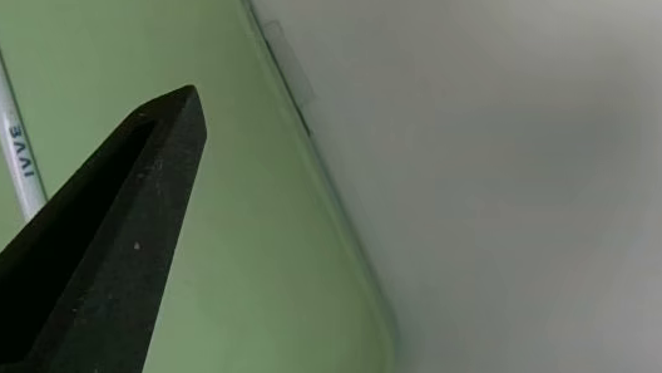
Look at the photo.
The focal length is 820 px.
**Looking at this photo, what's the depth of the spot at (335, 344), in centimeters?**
approximately 28.7 centimeters

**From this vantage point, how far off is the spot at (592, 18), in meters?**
approximately 0.235 meters

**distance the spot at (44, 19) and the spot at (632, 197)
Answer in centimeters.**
approximately 22.8 centimeters

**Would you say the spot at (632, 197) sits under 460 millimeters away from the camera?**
yes

